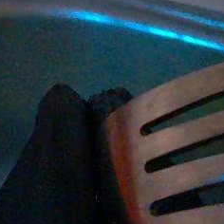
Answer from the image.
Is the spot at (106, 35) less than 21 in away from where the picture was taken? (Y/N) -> Y
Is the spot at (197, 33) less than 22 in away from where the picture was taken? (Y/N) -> Y
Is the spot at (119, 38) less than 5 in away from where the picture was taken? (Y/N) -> N
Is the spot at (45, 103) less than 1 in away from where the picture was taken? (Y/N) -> N
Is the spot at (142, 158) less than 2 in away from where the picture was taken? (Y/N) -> N
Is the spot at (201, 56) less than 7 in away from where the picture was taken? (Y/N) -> N
